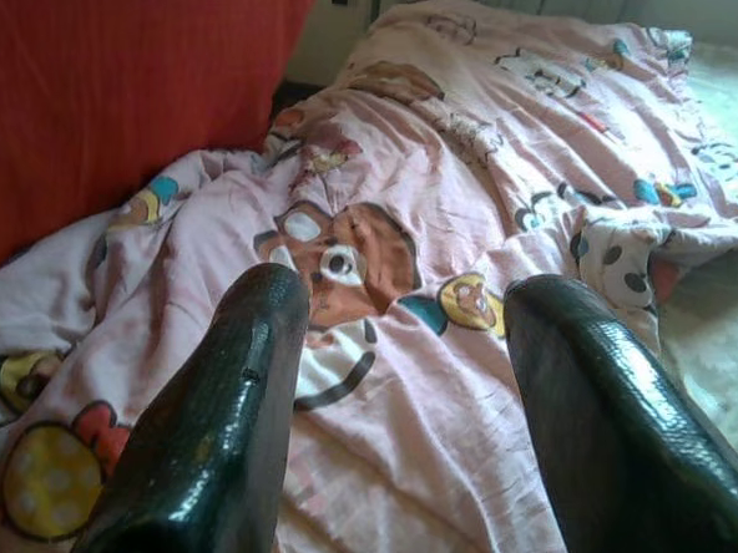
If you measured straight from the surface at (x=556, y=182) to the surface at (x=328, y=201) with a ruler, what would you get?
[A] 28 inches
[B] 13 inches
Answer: B
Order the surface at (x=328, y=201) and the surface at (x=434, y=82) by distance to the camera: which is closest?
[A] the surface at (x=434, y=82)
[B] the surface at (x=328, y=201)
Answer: B
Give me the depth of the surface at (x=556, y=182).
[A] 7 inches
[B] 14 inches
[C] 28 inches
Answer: C
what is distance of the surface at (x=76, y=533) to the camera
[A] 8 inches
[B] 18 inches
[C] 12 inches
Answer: C
